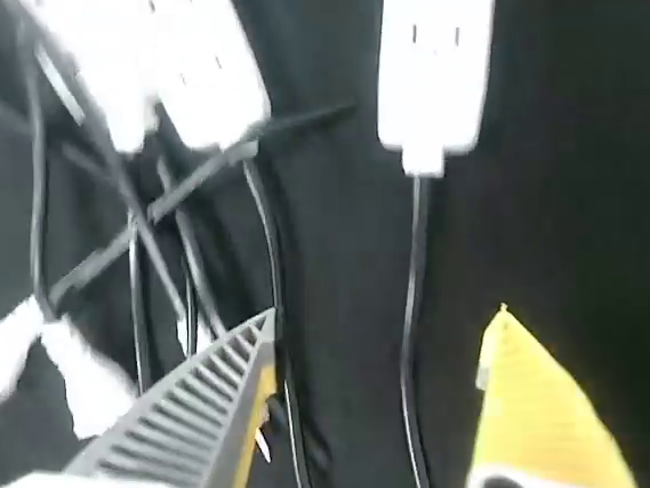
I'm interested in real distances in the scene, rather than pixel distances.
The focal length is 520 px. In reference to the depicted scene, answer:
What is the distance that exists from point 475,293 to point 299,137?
76 millimetres

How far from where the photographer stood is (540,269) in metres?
0.168

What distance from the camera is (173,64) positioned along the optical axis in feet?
0.509

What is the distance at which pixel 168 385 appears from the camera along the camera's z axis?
0.322 feet

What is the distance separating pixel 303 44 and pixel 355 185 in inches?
1.89

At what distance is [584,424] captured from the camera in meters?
0.088

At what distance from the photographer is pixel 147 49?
0.155 m

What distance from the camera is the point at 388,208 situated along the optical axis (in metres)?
0.169

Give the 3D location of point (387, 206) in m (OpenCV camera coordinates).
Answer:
(0.020, -0.012, 0.169)

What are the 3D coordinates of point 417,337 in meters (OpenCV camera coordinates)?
(0.031, 0.031, 0.174)

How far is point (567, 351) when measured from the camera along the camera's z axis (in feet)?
0.561

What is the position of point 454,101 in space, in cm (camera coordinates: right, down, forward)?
(3.6, -4.0, 14.7)

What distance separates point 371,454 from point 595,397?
0.248ft

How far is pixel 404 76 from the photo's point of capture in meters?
0.146

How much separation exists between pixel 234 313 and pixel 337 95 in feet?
0.263

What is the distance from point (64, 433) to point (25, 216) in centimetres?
8.0

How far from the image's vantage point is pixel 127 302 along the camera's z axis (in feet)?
0.591

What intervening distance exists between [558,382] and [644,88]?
109 millimetres
